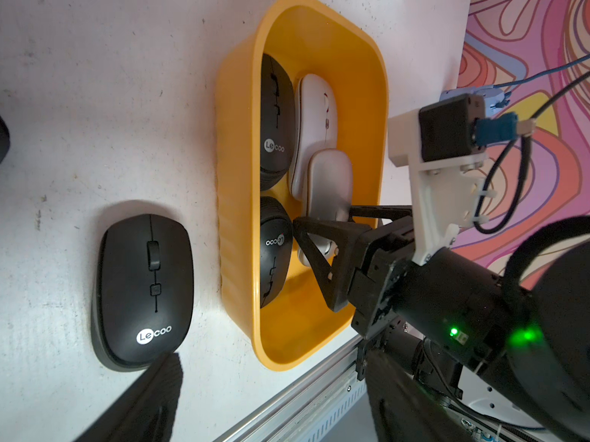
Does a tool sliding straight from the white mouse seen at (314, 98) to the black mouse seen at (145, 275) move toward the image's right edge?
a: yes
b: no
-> b
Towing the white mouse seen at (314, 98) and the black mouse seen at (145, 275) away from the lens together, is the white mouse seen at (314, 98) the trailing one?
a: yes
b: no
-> b
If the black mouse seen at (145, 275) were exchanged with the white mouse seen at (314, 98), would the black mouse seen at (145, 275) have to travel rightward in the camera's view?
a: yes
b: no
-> a
